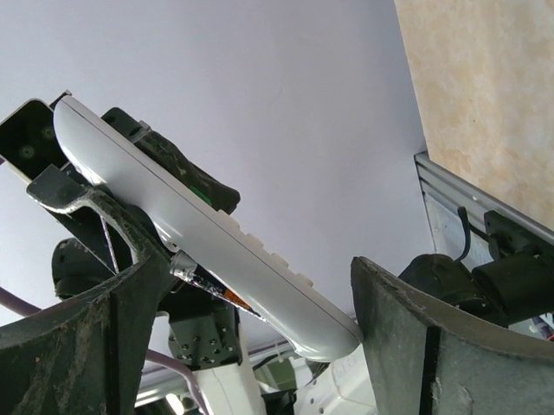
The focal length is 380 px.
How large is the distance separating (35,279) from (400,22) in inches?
29.24

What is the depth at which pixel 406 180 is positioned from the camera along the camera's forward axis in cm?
66.1

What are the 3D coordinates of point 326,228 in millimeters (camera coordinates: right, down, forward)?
(90, 38, 684)

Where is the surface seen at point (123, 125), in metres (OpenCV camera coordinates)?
(-0.087, -0.046, 0.208)

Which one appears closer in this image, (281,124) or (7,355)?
(7,355)

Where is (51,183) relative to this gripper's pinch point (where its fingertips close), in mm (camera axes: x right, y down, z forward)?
(-114, -34, 50)

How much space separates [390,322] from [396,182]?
590 millimetres

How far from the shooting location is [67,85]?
552 mm

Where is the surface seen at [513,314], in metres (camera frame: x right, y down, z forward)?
(0.221, 0.100, 0.352)

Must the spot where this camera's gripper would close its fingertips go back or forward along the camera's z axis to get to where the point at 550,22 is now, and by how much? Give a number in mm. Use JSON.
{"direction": "forward", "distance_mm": 123}

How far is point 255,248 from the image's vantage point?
0.409ft

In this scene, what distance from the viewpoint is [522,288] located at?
354 mm

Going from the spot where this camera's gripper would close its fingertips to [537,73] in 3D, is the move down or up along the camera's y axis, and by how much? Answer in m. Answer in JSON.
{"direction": "up", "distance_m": 0.129}

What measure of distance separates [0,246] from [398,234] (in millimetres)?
719

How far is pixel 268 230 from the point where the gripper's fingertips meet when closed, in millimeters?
526

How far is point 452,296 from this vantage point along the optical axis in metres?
0.344

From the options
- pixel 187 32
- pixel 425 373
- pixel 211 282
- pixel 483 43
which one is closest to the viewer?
pixel 425 373

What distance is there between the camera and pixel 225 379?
1.137ft

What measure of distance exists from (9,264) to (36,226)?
0.332 feet

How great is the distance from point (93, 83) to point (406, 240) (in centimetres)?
59.7

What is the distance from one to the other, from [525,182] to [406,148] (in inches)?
10.94

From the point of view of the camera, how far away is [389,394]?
10.5 centimetres

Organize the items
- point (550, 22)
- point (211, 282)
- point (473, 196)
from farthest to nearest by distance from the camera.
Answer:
1. point (473, 196)
2. point (550, 22)
3. point (211, 282)

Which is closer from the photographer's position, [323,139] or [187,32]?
[187,32]

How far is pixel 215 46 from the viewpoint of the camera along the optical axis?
0.551 metres

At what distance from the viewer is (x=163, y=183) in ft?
0.419

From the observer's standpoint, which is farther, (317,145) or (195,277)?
(317,145)
